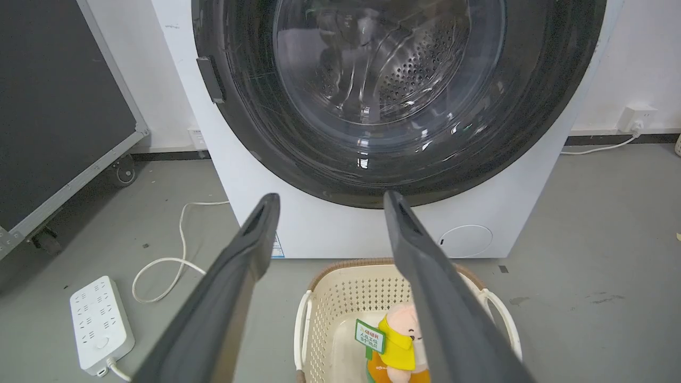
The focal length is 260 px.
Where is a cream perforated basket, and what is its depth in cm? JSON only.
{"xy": [360, 286], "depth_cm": 49.2}
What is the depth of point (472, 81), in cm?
37.5
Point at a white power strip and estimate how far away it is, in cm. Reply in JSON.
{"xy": [105, 341], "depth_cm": 50.3}
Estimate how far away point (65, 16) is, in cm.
71.2
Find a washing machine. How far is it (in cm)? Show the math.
Position in the image: (365, 97)
Opposite edges: (200, 129), (570, 129)
Apparent size = 570 − 200 = 370 px
Physical size ≈ 58.8 cm
Depth = focal length × physical size ÷ apparent size = 260 × 58.8 ÷ 370 = 41.3 cm
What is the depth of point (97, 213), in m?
0.89
